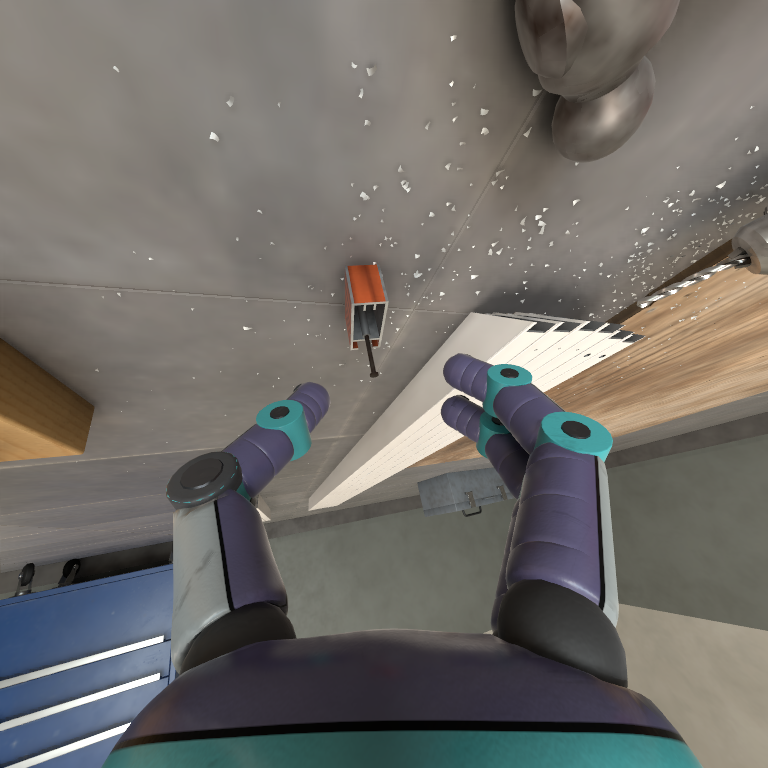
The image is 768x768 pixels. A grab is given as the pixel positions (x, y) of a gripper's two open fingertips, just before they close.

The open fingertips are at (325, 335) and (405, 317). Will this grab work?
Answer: Yes

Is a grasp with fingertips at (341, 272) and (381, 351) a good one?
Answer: Yes

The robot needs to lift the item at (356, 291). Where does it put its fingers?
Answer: [[327, 323], [402, 317]]

